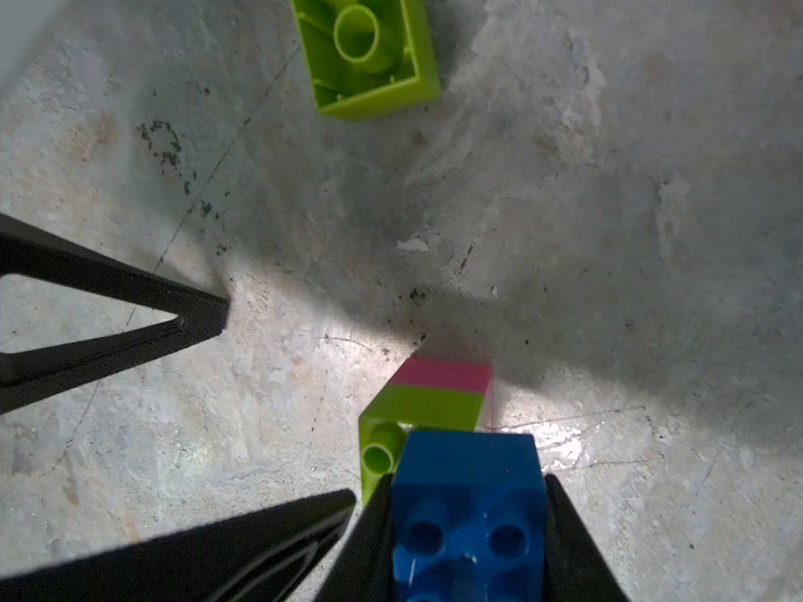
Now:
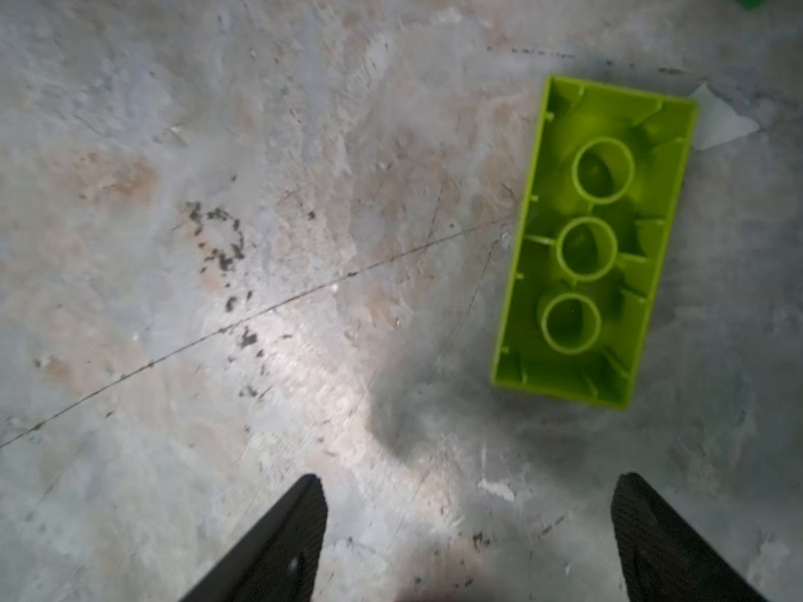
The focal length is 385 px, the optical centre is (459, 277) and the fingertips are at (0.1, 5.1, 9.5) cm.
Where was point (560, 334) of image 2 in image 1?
[354, 49]
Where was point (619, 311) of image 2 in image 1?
[390, 4]
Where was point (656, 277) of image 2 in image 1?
out of view
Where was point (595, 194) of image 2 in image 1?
out of view
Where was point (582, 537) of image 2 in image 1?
[494, 256]
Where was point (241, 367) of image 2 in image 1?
[210, 233]
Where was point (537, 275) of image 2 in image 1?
[320, 8]
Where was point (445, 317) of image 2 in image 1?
[319, 118]
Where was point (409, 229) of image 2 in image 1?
[268, 61]
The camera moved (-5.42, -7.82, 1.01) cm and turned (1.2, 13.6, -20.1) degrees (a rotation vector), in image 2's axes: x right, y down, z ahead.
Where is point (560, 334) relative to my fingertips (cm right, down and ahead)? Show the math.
In image 1: (354, 49)
Lens distortion: small
Corrected for the turn = (354, 49) rotated by (-1.2, -13.6, 20.1) degrees = (344, 4)
Disparity in y = 4 - 334 = -330 px
Pixels from centre = 4 - 277 = -273 px
Depth = (focal length * move down - pixels from centre * move ahead) / disparity = (385 * (-7.82) - (-273) * 1.01) / (-330) = (-3010.7 - (-275.73)) / (-330) = -2734.97 / (-330) = 8.3 cm
Right of the camera = (x - centre x) * depth / focal length = (560 - 459) * 8.3 / 385 = 2.2 cm
Down from the camera = (y - centre y) * depth / focal length = (334 - 277) * 8.3 / 385 = 1.2 cm
Offset = (right, down, depth) - fingertips = (2.2, 1.2, 8.3) - (0.1, 5.1, 9.5) = (2.1, -3.9, -1.2) cm
Between the fingers? no
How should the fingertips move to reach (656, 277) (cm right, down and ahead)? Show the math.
In image 1: out of view, so can't triangulate
Depth by eye: about 8.5 cm
Right of the camera = (x - centre x) * depth / focal length = (656 - 459) * 8.5 / 385 = 4.3 cm
Down from the camera = (y - centre y) * depth / focal length = (277 - 277) * 8.5 / 385 = 0.0 cm
Offset = (right, down, depth) - fingertips = (4.3, 0.0, 8.5) - (0.1, 5.1, 9.5) = (4.2, -5.1, -1.0) cm
Between the fingers? no
